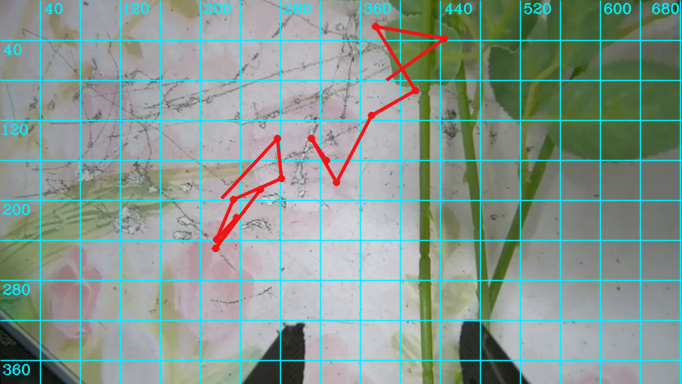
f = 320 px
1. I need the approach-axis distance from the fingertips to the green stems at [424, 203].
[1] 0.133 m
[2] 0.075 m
[2] 0.075 m
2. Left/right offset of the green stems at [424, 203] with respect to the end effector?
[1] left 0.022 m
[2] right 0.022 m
[2] right 0.022 m
